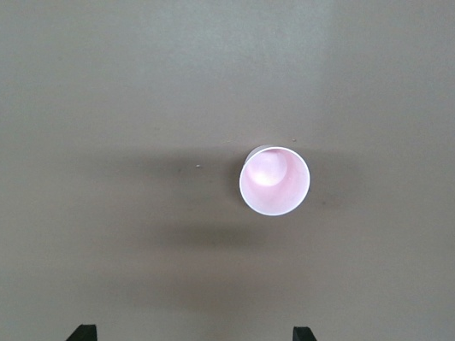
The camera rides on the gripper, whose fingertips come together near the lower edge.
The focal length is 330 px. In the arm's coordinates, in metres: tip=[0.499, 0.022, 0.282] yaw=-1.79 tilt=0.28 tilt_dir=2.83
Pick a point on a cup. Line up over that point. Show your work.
Cup: at (275, 181)
Spot straight below the gripper: (215, 175)
Offset right in the picture: about 0.082 m
Offset up in the picture: about -0.009 m
Picture right, in the arm's axes = (cos(yaw), sin(yaw)) = (cos(-1.79), sin(-1.79)) = (-0.217, -0.976)
Picture up, in the arm's axes = (-sin(yaw), cos(yaw)) = (0.976, -0.217)
Move = offset right * picture right + offset up * picture up = 0.082 * (-0.217, -0.976) + (-0.009) * (0.976, -0.217) = (-0.027, -0.078) m
Goal = tip + move = (0.499, 0.022) + (-0.027, -0.078) = (0.472, -0.056) m
Distance to move = sqrt((-0.027)^2 + (-0.078)^2) = 0.083 m
Lined up already (within 0.02 m)? 0.083 >= 0.02, so no
